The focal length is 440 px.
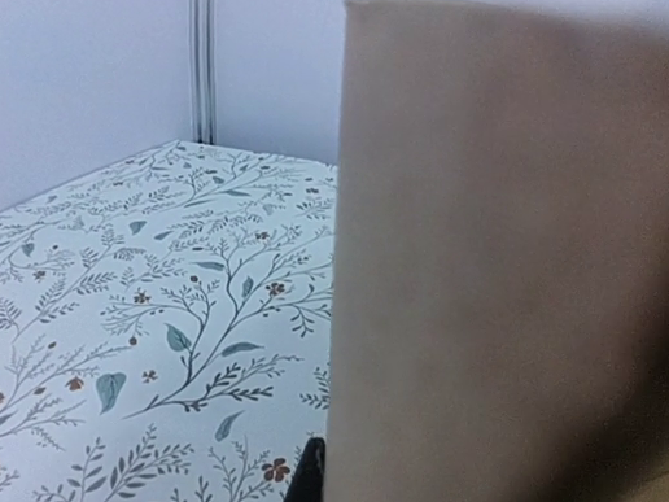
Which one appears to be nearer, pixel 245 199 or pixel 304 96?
pixel 245 199

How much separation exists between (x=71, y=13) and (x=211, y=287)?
0.430 meters

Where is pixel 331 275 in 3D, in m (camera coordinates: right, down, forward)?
(-0.003, 0.020, 0.363)

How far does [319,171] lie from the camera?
590mm

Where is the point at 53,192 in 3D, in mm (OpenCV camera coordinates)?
(-368, -72, 497)

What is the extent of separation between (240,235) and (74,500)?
0.947 feet

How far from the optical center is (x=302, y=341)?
11.46 inches

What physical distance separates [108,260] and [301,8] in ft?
1.536

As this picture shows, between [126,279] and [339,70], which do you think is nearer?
[126,279]

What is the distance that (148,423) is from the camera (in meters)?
0.219

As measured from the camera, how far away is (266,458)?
8.20 inches

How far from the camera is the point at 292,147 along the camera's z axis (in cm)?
70.9

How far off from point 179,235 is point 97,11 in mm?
362

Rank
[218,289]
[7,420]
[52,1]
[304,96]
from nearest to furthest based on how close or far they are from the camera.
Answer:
[7,420]
[218,289]
[52,1]
[304,96]

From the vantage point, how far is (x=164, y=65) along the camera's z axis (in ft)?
2.083

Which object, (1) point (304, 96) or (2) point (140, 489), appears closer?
(2) point (140, 489)

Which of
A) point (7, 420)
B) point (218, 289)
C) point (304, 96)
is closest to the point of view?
point (7, 420)

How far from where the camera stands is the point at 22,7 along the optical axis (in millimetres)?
382

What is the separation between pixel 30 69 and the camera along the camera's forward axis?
424 mm

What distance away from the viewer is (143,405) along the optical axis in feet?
0.755

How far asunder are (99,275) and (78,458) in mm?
188

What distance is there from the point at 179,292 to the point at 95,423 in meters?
0.136

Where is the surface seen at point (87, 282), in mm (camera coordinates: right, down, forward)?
(-206, 28, 331)
